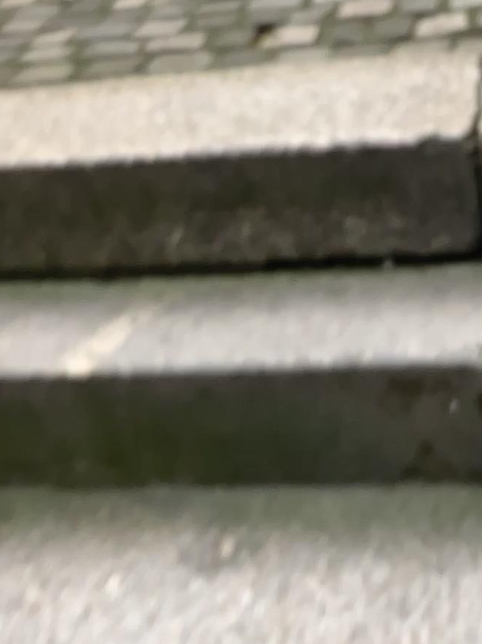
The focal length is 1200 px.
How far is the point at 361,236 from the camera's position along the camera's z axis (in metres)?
1.48

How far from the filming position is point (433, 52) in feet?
5.93

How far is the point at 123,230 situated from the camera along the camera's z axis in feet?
5.21

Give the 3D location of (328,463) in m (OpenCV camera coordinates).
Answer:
(0.10, 0.16, 1.34)

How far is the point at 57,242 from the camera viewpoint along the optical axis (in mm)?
1620

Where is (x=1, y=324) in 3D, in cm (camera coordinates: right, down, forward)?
(-31, 0, 155)

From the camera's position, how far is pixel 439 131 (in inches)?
57.1

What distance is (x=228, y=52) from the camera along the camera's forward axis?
198cm

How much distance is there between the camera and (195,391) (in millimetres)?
1376

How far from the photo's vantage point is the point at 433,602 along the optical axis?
3.85ft

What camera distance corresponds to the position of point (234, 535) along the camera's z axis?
1.32 metres

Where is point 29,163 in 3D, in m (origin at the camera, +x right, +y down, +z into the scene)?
(-0.29, -0.22, 1.63)
